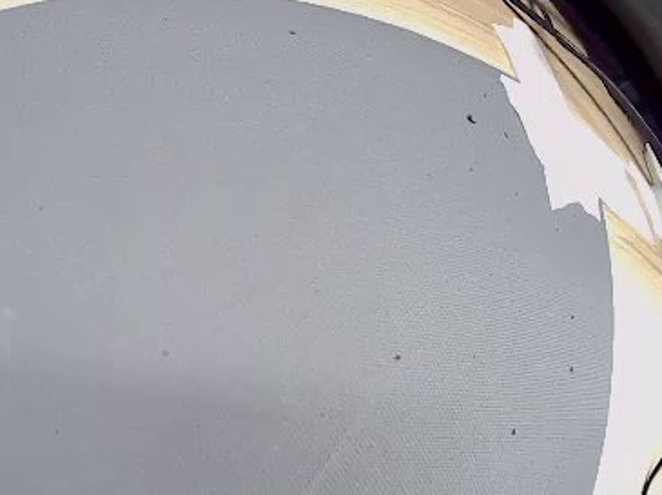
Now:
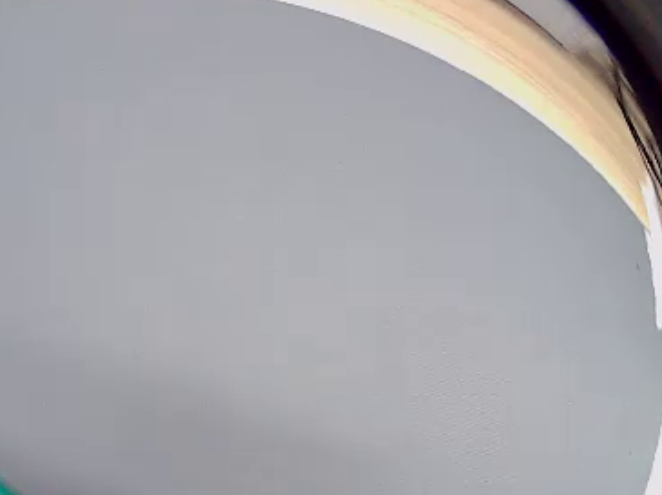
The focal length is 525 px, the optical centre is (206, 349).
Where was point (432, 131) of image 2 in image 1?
out of view
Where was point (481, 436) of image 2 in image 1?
[52, 446]
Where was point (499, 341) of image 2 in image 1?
[54, 310]
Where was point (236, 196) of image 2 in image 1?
out of view
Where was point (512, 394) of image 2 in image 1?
[94, 382]
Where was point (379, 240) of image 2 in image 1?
out of view
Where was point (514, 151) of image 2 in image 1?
[110, 46]
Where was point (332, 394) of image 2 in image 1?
out of view
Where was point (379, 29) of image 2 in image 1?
out of view
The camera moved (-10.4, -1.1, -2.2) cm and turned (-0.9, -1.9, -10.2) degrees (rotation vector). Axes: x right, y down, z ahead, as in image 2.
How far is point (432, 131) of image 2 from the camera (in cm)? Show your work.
Match in image 1: out of view, so can't triangulate
Estimated depth ≈ 11.9 cm
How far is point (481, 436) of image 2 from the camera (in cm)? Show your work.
Match in image 1: (52, 446)
Lens distortion: too large to triangulate
Estimated depth ≈ 11.9 cm
